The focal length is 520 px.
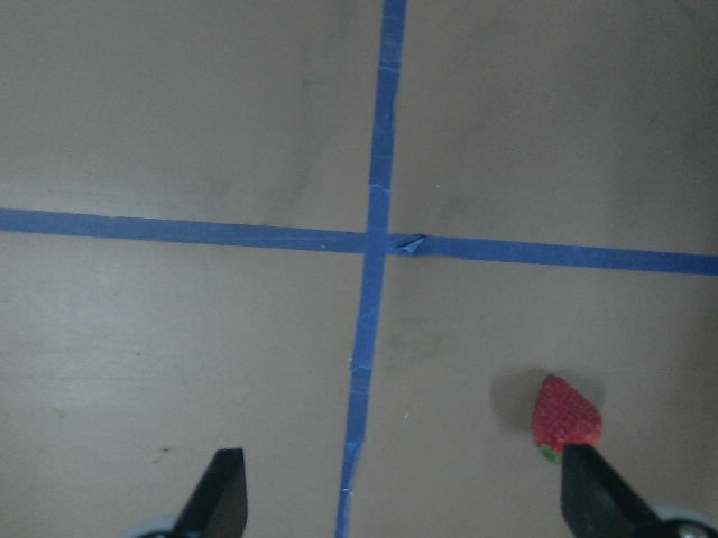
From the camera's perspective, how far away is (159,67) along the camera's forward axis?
21.9 cm

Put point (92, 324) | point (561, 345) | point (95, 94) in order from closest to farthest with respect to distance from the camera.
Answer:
point (95, 94), point (92, 324), point (561, 345)

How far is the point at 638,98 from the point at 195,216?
0.681ft

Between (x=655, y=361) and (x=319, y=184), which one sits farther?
(x=655, y=361)

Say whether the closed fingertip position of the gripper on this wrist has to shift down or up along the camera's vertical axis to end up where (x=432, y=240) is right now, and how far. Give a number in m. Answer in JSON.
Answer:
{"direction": "up", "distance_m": 0.072}

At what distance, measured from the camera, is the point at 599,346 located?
0.26 meters

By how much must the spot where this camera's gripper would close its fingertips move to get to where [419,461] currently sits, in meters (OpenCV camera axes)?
(0.018, 0.040, 0.106)

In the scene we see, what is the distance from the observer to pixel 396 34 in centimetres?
22.3

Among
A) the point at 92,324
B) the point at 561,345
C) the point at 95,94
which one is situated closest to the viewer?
the point at 95,94

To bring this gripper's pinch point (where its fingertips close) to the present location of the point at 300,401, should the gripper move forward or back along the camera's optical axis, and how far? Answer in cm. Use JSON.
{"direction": "forward", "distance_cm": 9.5}

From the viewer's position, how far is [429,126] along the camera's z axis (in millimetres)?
232

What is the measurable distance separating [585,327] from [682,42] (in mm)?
138

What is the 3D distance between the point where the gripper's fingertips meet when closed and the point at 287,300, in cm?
10.5

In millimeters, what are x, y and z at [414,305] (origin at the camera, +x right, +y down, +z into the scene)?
(26, 17, 249)

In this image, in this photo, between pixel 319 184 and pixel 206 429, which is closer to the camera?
pixel 319 184

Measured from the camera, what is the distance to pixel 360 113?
22.9 centimetres

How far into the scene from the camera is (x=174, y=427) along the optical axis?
0.25 m

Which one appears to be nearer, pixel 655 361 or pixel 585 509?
pixel 585 509

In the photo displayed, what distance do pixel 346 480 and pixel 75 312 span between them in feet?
0.50

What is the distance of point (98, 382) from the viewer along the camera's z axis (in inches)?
9.66

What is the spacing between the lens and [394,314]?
0.25 m

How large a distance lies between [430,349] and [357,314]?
4.0 cm

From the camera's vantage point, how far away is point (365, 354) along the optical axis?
25.3 cm

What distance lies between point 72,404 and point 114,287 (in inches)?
2.43

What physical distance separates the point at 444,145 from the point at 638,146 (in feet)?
0.30

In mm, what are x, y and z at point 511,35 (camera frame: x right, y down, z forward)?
(66, -103, 226)

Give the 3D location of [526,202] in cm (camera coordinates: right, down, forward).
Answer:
(7.7, -3.2, 24.3)
